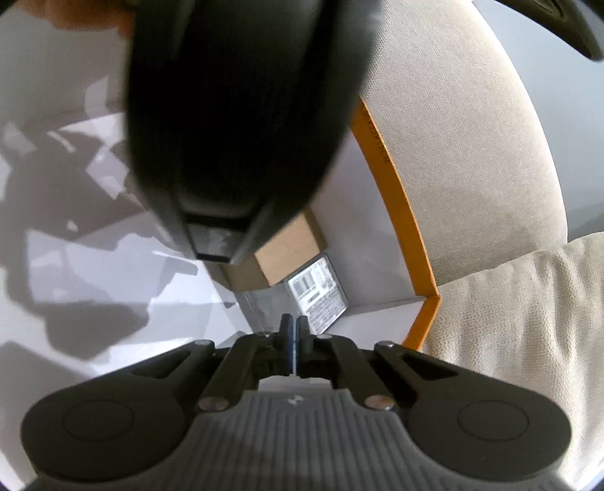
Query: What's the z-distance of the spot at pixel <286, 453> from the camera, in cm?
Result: About 3.9 centimeters
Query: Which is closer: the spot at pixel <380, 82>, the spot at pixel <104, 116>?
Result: The spot at pixel <104, 116>
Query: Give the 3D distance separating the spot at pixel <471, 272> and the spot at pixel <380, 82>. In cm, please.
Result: About 22.0 centimeters
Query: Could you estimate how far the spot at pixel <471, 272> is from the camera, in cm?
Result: About 26.3 centimeters
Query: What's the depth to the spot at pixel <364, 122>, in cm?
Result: About 17.0 centimeters
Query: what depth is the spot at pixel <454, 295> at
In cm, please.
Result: About 23.0 centimeters
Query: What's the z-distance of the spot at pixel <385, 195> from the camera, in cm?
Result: About 18.1 centimeters
